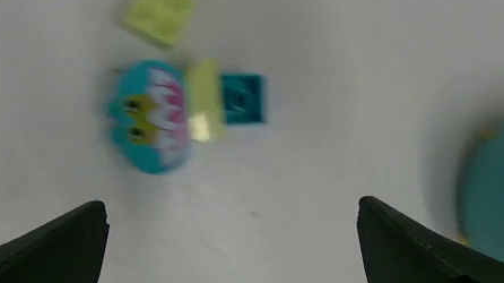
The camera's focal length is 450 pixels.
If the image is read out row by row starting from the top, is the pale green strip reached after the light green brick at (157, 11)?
Yes

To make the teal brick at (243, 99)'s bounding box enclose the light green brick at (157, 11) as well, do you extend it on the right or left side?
Left

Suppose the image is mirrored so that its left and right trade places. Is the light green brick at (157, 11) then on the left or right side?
Right

